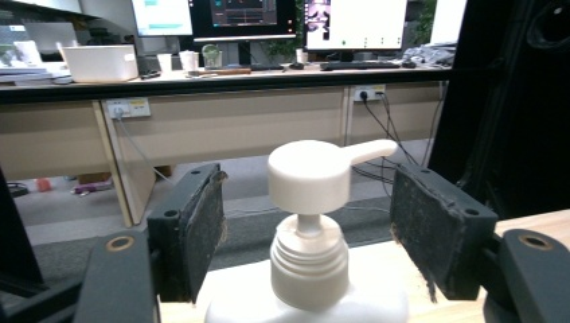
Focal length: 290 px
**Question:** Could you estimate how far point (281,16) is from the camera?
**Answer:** ~63.4 inches

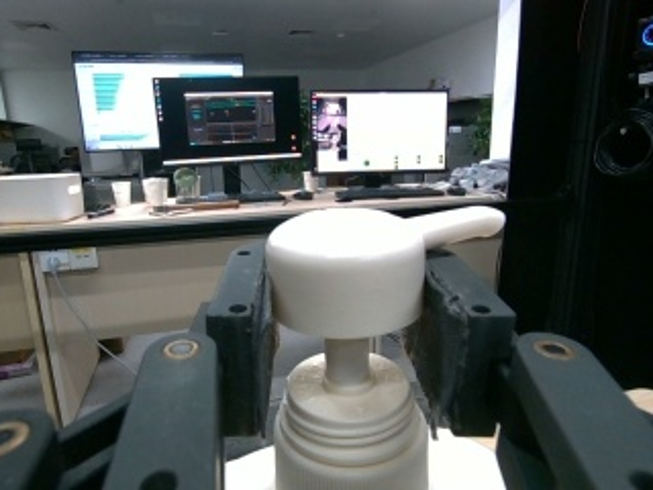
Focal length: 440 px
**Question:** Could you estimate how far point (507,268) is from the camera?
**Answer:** ~55.7 inches

